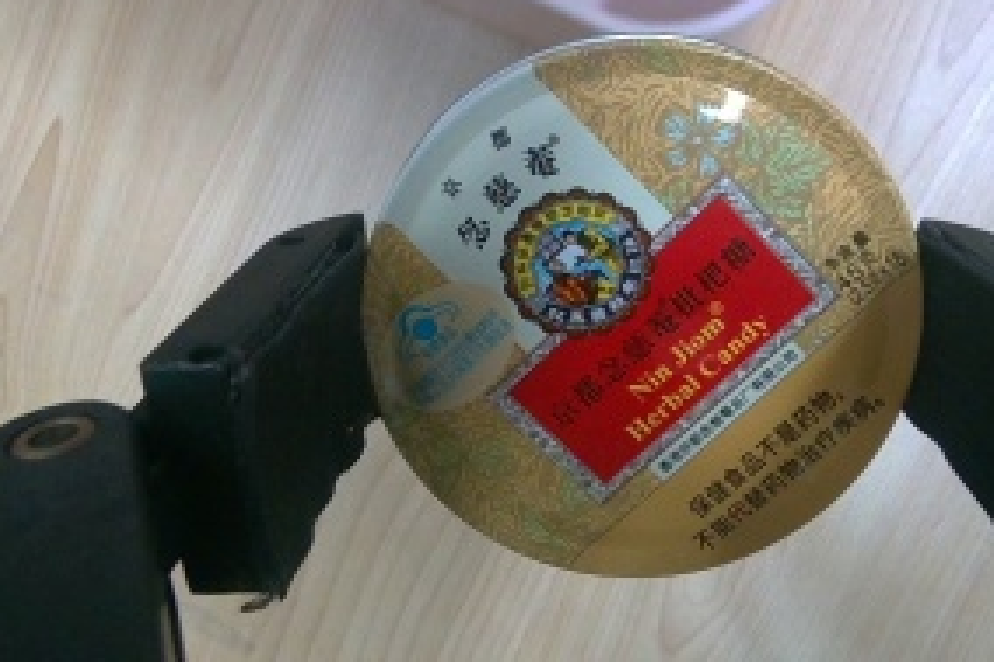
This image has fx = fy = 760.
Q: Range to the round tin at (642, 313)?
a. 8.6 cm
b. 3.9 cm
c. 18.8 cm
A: a
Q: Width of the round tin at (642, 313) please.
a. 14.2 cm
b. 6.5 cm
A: b
